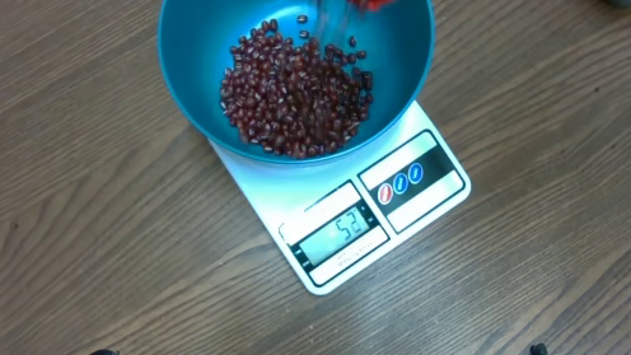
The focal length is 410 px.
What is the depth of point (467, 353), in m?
0.319
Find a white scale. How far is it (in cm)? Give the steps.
Position in the image: (345, 206)
Edge pixels: (263, 222), (425, 116)
Span in pixels = √((425 - 263)² + (222 - 116)²) = 194 px
Physical span ≈ 15.0 cm
Depth = focal length · physical span / span in pixels = 410 · 15.0 / 194 = 31.7 cm
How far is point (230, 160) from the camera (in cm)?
31.8
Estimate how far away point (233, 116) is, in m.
0.297
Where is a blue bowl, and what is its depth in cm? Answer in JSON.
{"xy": [204, 24], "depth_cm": 28.5}
